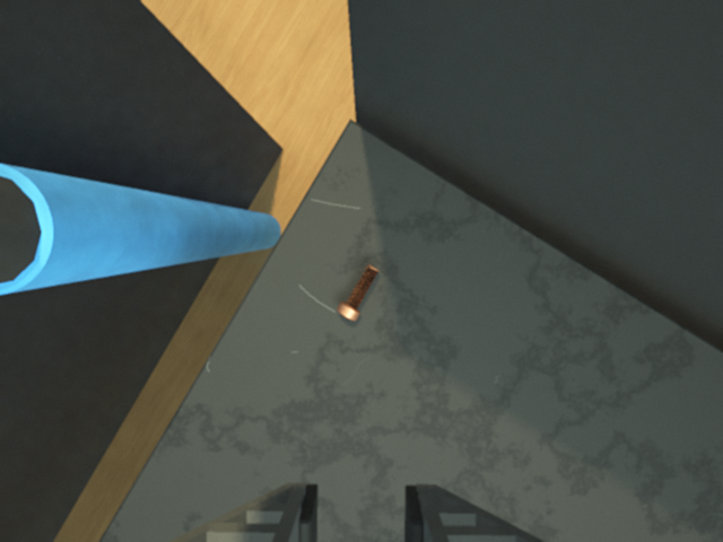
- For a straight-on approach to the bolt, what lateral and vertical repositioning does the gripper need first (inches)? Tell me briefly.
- Go 0.1 inches to the left and 0.8 inches up.
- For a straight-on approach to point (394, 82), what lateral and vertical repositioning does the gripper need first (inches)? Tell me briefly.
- Go 0.7 inches to the right and 5.9 inches up.
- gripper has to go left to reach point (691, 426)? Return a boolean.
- False
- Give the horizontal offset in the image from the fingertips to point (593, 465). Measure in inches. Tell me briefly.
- Something like 6.7 inches to the right.
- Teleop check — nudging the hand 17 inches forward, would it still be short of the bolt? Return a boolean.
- False
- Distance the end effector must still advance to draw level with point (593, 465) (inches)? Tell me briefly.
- 9.6 inches ahead.
